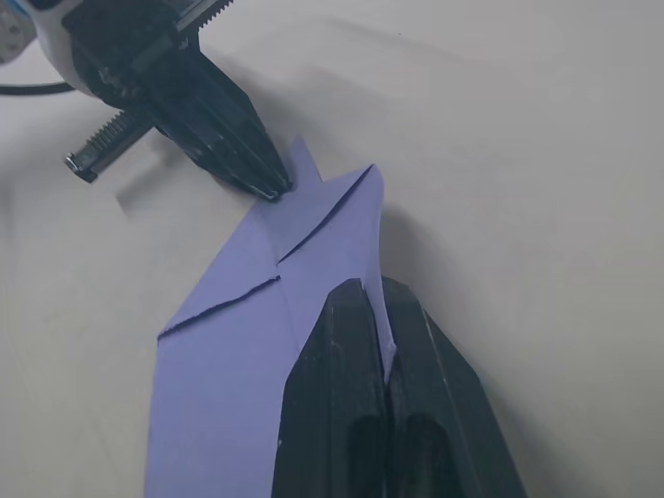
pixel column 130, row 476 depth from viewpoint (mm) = 115
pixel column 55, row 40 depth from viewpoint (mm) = 146
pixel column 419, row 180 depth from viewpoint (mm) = 145
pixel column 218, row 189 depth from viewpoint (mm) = 178
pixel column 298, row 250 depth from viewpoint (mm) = 134
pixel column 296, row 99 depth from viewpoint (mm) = 196
